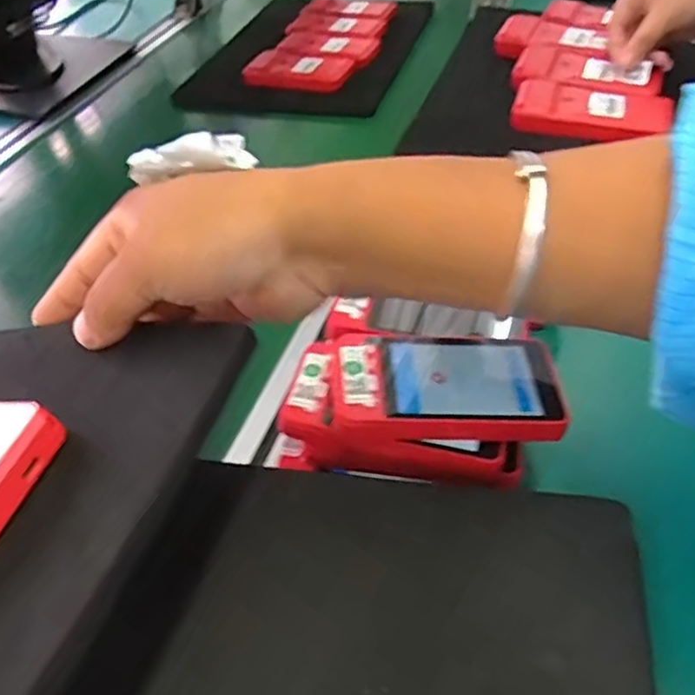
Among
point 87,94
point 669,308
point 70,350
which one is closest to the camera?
point 669,308

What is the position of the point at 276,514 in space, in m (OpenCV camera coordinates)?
(-0.033, 0.079, 0.318)

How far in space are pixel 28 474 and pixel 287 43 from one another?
75.4 cm

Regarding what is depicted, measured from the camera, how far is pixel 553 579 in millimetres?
292

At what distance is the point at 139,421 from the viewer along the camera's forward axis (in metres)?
0.248

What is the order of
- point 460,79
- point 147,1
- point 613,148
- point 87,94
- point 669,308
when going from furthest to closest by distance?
point 147,1
point 87,94
point 460,79
point 613,148
point 669,308

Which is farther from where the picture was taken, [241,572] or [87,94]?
[87,94]

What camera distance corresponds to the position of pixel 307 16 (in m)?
0.917

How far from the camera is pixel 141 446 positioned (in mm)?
240

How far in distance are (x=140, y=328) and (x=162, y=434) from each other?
0.064 metres

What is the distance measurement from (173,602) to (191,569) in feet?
0.051

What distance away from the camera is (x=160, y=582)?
0.288m

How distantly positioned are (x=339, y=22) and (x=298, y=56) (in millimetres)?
114

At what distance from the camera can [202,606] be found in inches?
11.39

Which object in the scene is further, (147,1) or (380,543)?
(147,1)

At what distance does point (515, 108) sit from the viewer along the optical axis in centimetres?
54.8

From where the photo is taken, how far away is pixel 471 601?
0.292 meters

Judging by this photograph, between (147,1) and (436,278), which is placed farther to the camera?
(147,1)

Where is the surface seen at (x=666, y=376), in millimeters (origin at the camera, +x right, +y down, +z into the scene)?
(118, 11, 250)

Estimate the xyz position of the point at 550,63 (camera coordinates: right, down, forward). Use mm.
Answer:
(178, -249, 595)

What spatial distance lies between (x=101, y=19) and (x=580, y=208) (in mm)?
1108

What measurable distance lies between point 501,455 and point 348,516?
0.298ft

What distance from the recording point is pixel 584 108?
54.0cm
